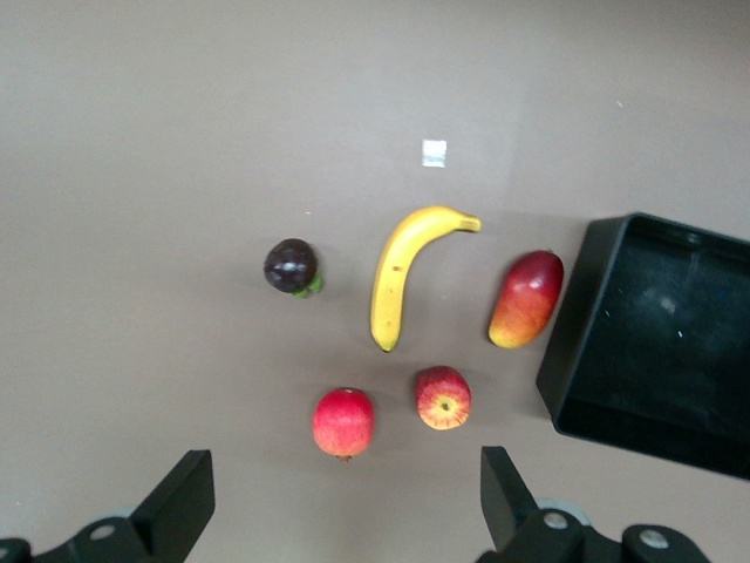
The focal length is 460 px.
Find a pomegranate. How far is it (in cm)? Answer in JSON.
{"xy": [345, 413], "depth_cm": 52.2}
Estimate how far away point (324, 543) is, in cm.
63.0
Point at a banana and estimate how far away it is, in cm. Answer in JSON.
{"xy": [428, 223], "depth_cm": 50.5}
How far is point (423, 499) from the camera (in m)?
0.61
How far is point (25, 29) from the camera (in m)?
0.51
